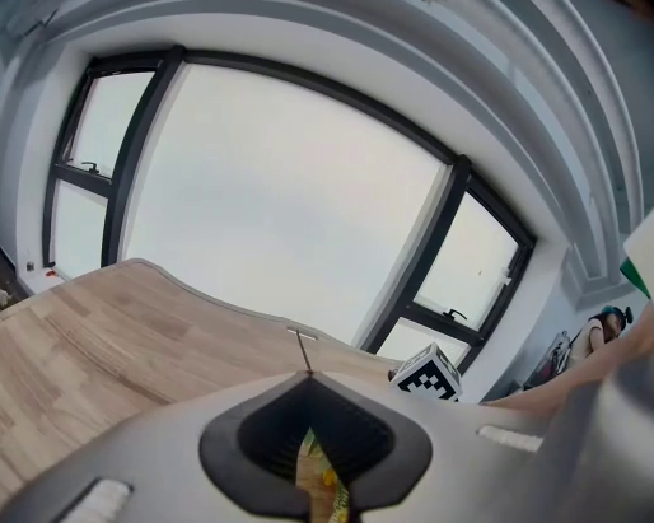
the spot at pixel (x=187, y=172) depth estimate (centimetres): 79.9
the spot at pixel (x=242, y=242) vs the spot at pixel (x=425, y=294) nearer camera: spot at pixel (x=242, y=242)
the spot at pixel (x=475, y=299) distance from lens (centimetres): 118.0
